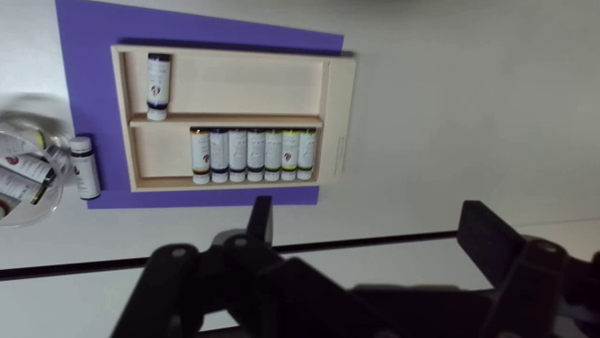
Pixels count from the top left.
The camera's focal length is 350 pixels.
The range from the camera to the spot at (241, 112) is 46.3 centimeters.
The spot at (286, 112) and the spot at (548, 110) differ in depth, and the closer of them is the spot at (286, 112).
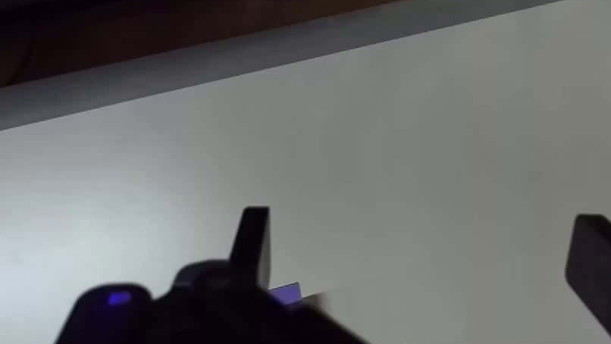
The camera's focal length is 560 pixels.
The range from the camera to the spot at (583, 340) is 70.1 centimeters.
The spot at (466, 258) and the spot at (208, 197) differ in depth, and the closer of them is the spot at (208, 197).
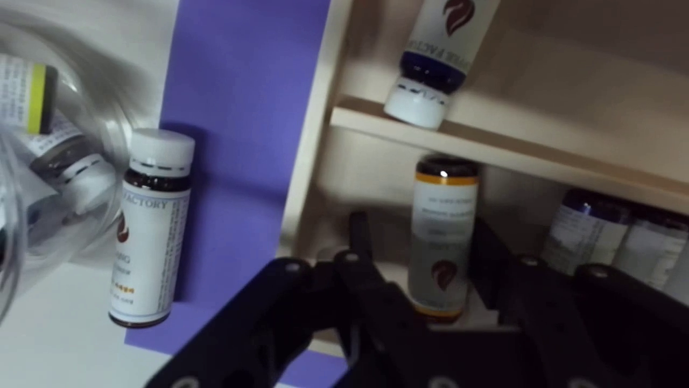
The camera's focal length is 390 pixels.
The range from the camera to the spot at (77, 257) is 17.7 centimeters.
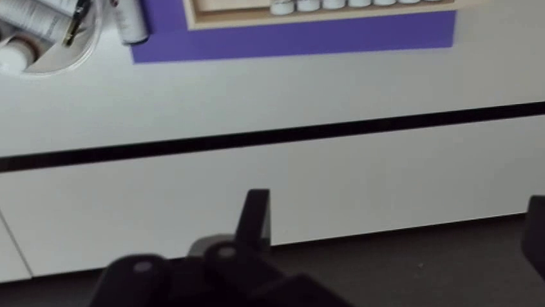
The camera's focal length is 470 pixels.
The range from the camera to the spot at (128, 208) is 56.6 centimeters.
